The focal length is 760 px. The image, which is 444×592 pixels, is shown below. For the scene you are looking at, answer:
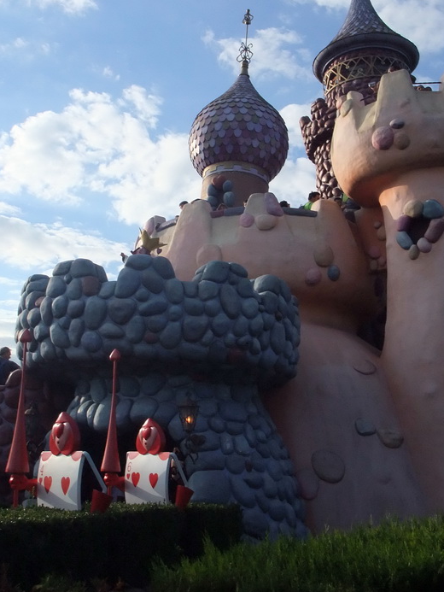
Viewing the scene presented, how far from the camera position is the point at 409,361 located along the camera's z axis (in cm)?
956

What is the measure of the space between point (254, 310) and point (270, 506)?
82.4 inches

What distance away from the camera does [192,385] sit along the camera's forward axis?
28.1ft

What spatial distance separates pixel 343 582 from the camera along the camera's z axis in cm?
356

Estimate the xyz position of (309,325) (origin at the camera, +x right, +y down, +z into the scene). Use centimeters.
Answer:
(119, 41, 1046)

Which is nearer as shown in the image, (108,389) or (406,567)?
(406,567)

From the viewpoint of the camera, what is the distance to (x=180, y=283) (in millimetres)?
8311

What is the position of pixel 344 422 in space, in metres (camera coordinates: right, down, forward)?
(1.49, 1.54, 9.40)

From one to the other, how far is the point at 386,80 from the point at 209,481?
5.73m

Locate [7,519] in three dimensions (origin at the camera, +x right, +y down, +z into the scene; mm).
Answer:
(-1525, 1586, 5394)

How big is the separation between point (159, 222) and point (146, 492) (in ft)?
16.8

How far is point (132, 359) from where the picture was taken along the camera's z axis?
8.22 metres

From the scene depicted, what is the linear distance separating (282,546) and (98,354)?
166 inches

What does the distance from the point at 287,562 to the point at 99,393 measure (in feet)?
16.3

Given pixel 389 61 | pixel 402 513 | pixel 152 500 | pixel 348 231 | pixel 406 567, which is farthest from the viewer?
pixel 389 61

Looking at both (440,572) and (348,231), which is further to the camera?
(348,231)

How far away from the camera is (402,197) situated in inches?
387

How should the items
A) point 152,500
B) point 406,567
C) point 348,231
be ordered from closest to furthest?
1. point 406,567
2. point 152,500
3. point 348,231

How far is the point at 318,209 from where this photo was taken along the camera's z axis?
1057 centimetres

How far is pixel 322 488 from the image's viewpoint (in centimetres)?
906

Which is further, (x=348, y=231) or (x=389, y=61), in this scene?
(x=389, y=61)

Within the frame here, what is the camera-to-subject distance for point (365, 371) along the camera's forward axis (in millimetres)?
9789

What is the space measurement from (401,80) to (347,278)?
2.69 meters
